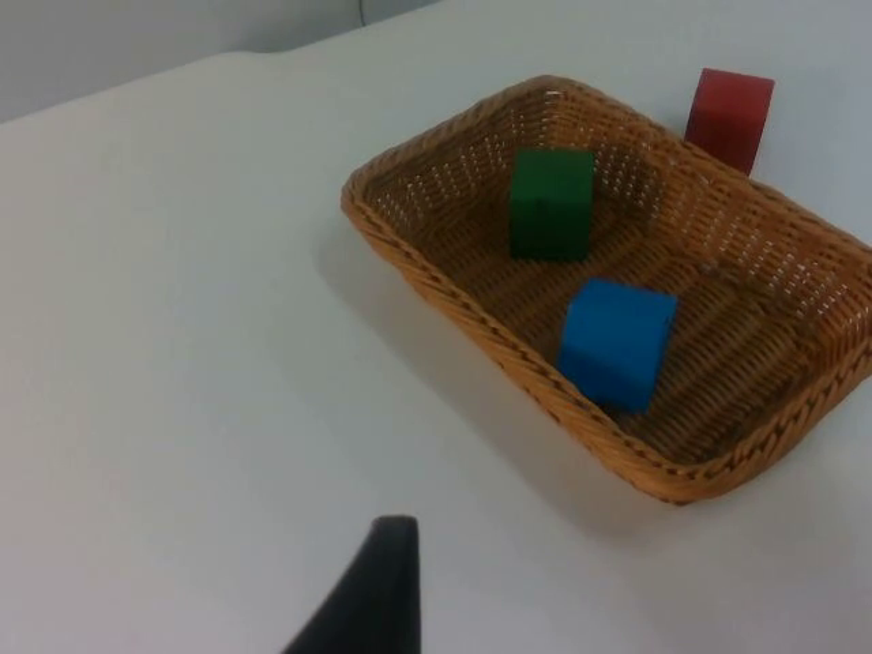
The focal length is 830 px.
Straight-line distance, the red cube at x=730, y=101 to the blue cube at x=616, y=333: 243mm.
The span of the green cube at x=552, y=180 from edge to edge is 48mm.
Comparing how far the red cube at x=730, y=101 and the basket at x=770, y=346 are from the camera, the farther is the red cube.
